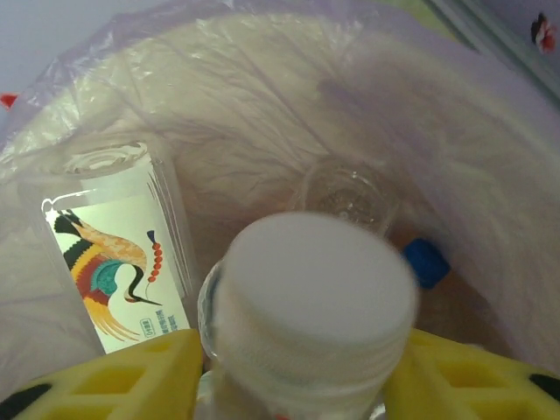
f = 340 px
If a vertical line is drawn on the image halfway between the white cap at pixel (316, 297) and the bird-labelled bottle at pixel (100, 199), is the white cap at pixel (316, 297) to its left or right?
Right.
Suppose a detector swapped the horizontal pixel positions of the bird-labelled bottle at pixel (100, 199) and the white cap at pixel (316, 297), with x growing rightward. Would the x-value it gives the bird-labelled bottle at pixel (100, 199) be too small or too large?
Too large.
